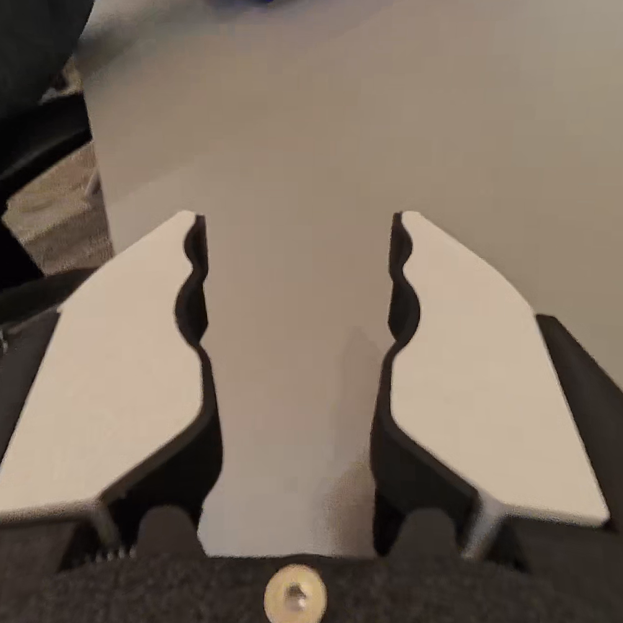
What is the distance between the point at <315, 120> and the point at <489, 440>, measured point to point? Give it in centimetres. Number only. 24.0
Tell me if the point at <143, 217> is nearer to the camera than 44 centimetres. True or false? True.
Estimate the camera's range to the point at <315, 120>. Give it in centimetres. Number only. 27.4
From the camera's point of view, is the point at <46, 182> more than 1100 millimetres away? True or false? True.
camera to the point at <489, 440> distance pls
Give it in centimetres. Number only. 7.3
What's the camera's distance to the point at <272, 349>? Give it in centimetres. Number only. 21.1
